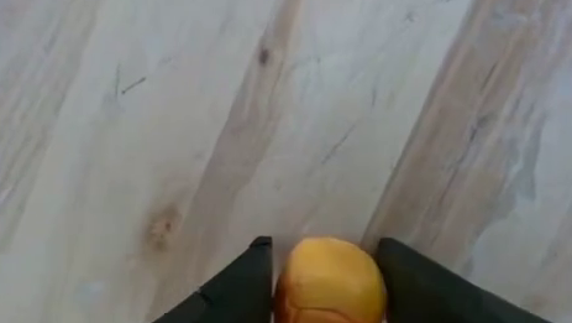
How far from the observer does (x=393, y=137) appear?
0.11 meters

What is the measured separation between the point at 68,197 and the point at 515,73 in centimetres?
13.0

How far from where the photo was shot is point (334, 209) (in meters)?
0.11

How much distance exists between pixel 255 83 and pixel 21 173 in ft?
0.25

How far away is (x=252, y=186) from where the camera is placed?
11.3 cm

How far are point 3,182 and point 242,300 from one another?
97 mm

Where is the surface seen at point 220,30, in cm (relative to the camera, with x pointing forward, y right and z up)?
(11.1, -1.8, 3.6)

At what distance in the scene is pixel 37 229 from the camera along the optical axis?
12.2cm

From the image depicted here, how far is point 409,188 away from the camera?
0.355ft

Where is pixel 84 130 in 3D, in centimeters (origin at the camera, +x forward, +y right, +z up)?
(11.8, -5.9, 0.9)

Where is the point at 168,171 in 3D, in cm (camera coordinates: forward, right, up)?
(11.6, -3.4, -0.3)

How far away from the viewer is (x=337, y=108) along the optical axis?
109mm

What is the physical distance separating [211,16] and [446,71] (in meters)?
0.06

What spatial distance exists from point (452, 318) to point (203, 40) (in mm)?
91

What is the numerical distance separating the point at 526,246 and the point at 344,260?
5.3 cm

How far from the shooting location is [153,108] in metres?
0.12

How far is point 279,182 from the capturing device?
11.2 centimetres

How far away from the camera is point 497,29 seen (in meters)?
0.10
